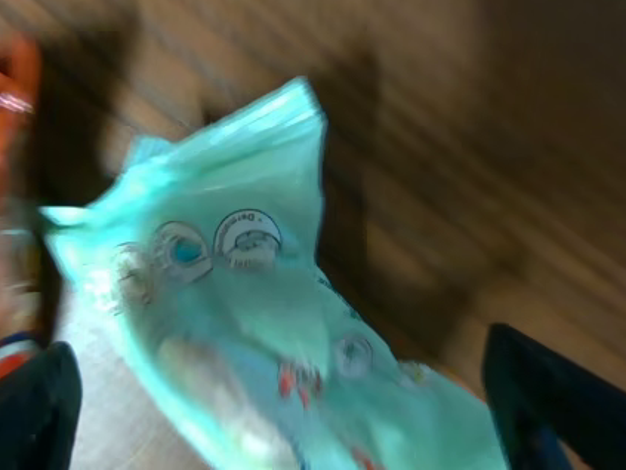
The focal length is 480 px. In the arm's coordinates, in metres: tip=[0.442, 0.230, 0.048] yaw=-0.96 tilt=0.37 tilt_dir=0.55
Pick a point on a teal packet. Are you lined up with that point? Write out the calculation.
Teal packet: pixel (241, 306)
Spot straight below the gripper: (266, 349)
Gap right in the picture ≈ -0.006 m
Gap up in the picture ≈ 0.009 m
Picture right, in the arm's axes = (cos(yaw), sin(yaw)) = (cos(-0.96), sin(-0.96)) = (0.574, -0.819)
Picture up, in the arm's axes = (-sin(yaw), cos(yaw)) = (0.819, 0.574)
Move = gap right * picture right + gap up * picture up = -0.006 * (0.574, -0.819) + 0.009 * (0.819, 0.574) = (0.004, 0.010) m
Goal = tip + move = (0.442, 0.230) + (0.004, 0.010) = (0.446, 0.240) m
Distance to move = sqrt(0.004^2 + 0.010^2) = 0.011 m
Lined up (within 0.02 m)? 0.011 < 0.02, so yes
